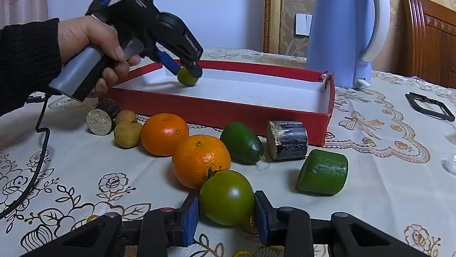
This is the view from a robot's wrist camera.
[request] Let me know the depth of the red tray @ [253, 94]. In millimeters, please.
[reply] approximately 378 mm
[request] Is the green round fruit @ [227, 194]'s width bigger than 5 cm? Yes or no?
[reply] no
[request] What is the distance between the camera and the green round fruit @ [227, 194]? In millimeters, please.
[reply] approximately 128 mm
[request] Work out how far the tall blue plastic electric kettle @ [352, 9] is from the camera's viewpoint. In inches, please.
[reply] approximately 15.2 in
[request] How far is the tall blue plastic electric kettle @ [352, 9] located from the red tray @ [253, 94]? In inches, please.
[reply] approximately 10.4 in
